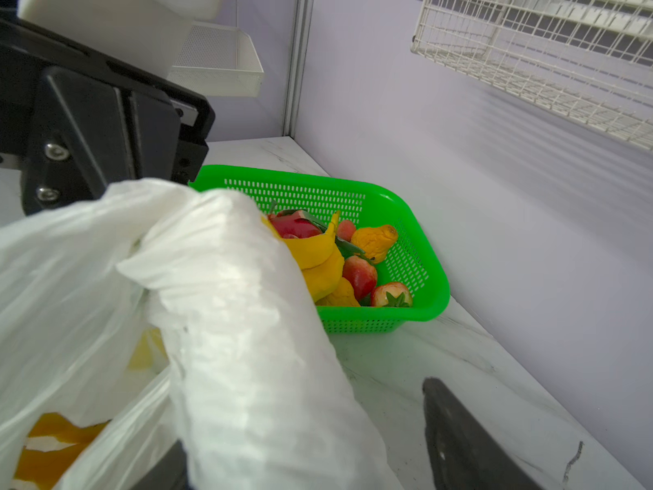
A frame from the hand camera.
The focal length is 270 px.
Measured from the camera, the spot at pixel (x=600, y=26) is 260mm away.
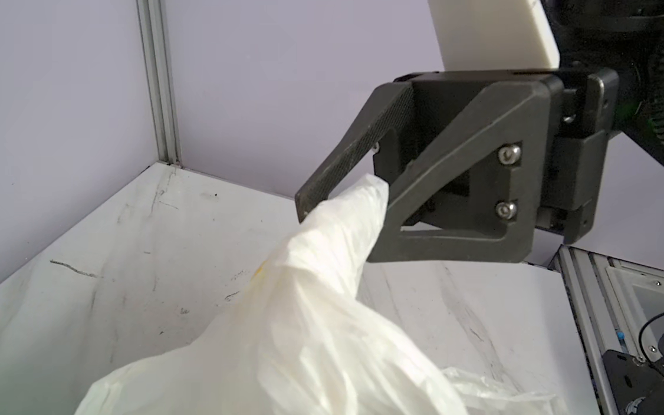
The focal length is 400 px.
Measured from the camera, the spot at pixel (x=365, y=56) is 621mm away.
